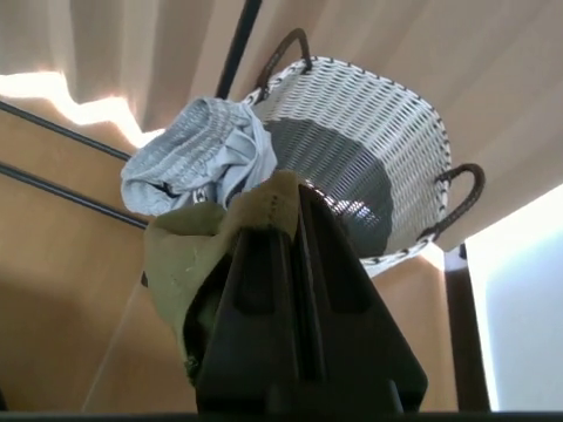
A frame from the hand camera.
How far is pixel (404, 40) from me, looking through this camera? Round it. 0.76 metres
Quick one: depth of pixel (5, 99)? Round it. 0.85 metres
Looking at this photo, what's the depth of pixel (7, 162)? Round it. 0.78 metres
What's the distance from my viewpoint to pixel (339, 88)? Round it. 0.74 metres
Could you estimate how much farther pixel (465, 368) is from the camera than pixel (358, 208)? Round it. 0.15 metres
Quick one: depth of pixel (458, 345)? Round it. 1.05 metres
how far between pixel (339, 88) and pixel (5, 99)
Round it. 0.76 metres
